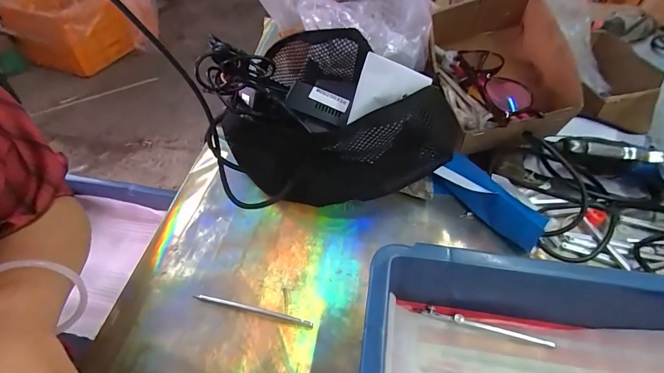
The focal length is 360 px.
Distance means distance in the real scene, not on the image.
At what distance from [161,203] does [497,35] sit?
2.022 feet

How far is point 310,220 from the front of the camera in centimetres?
38.1

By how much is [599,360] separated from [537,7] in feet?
1.065

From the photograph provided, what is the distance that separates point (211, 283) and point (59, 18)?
5.705 ft

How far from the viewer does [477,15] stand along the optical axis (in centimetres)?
40.7

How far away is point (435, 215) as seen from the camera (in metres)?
0.381

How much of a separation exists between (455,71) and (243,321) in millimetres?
357

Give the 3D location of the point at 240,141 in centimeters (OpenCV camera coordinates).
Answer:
(-9.5, -4.7, 37.9)

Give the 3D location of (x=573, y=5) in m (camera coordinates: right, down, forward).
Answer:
(0.331, -0.248, 0.499)

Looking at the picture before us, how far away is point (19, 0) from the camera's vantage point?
5.091 feet

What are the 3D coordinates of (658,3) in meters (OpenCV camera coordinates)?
(0.601, -0.338, 0.672)

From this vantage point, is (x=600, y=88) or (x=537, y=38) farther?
(x=600, y=88)

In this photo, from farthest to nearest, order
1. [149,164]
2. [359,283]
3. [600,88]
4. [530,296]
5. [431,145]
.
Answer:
[149,164], [600,88], [431,145], [359,283], [530,296]

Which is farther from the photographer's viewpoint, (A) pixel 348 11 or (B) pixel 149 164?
(B) pixel 149 164

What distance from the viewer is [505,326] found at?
0.295m

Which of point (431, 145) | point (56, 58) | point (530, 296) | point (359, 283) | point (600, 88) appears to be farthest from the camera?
point (56, 58)

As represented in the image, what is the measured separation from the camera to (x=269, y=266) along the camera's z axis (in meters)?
0.343

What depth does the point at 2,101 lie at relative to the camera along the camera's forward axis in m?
0.277

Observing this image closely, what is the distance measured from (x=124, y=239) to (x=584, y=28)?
0.832 meters

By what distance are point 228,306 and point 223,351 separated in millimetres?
38

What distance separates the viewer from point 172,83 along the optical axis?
1768 millimetres

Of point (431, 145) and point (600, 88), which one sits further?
point (600, 88)

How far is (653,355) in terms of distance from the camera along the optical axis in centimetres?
28.0
